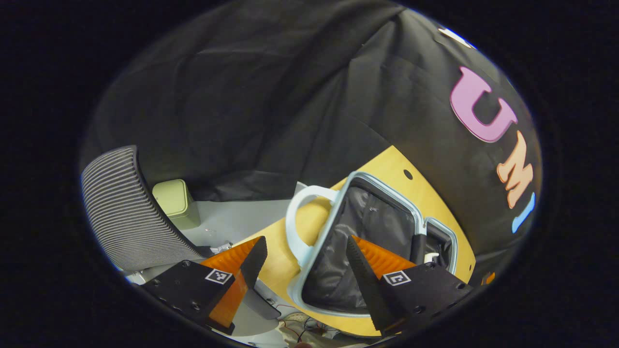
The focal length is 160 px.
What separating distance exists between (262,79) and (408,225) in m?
0.646

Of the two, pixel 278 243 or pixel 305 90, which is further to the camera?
pixel 305 90

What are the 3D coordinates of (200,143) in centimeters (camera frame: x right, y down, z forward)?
(-42.2, -14.5, 48.3)

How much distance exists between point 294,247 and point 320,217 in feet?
0.338

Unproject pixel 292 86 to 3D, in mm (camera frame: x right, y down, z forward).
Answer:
(-66, -396, 500)

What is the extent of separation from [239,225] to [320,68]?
1.013 meters

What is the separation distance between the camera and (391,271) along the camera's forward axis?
6.9 cm

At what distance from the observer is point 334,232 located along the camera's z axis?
24.0cm

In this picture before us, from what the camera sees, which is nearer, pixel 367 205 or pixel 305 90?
pixel 367 205

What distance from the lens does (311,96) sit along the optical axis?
58.9 centimetres

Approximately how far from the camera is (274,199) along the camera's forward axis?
102.9 centimetres

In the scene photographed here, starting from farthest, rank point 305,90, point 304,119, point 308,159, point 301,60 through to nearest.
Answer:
point 308,159 > point 304,119 > point 305,90 > point 301,60

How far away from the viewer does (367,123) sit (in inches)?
26.98

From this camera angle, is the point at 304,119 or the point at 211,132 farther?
the point at 304,119

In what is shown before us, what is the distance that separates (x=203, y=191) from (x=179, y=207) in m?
0.255

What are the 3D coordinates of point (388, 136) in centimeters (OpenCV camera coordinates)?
(37.9, -21.9, 65.5)

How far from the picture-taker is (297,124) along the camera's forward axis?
2.250 ft

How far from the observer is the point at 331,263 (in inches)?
7.88

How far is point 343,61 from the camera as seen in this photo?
0.477 m

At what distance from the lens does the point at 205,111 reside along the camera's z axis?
0.384m

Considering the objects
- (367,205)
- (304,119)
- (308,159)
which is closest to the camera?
(367,205)

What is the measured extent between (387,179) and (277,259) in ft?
1.423

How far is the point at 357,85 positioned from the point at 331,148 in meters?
0.436
